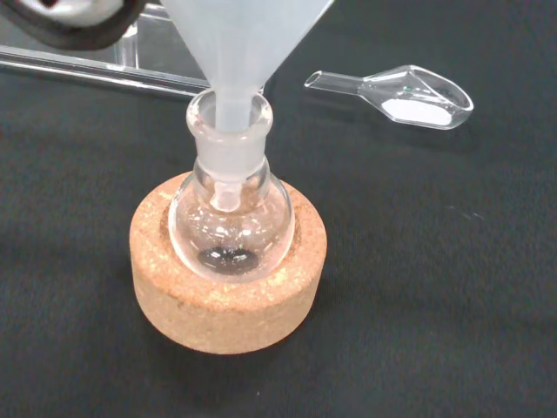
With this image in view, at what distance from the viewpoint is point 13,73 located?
0.322 metres

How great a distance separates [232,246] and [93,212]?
0.302ft

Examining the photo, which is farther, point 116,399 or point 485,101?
point 485,101

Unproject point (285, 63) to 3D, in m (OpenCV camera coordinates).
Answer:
(0.003, -0.104, 0.376)

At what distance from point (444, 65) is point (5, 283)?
13.09 inches

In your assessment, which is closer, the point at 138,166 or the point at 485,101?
the point at 138,166

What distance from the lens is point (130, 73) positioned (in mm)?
328

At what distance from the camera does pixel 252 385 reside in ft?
0.651

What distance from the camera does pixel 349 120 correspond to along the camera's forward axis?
33.6cm

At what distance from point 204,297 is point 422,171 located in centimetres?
17.1

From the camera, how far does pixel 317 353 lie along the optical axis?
212mm

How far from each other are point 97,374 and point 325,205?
0.136 metres

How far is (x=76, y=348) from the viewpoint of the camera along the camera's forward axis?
200mm

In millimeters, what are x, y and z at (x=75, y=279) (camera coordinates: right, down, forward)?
(-85, 29, 222)

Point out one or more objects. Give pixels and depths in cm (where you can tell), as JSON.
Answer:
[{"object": "funnel", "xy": [239, 52]}, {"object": "flask", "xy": [231, 213], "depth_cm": 18.9}]

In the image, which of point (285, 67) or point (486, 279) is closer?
point (486, 279)

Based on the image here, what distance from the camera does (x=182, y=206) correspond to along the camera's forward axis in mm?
199

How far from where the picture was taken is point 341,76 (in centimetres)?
33.8
